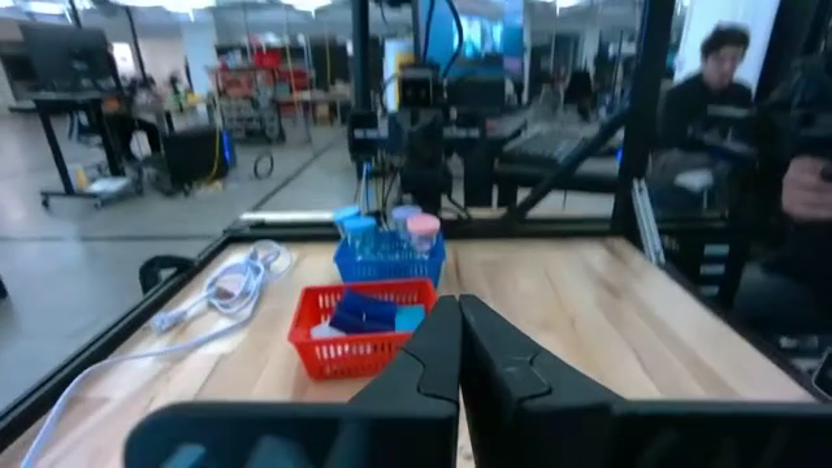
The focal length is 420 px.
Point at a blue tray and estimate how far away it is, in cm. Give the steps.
Position in the image: (397, 264)
Endpoints: (336, 254), (443, 260)
Apparent size = sqrt((443 - 336)^2 + (260 - 254)^2) = 107 px
True size ≈ 14.5 cm
Distance = focal length * true size / apparent size = 420 * 14.5 / 107 = 56.9 cm
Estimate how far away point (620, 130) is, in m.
0.695
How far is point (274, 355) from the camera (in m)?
0.460
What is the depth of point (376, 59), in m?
1.130
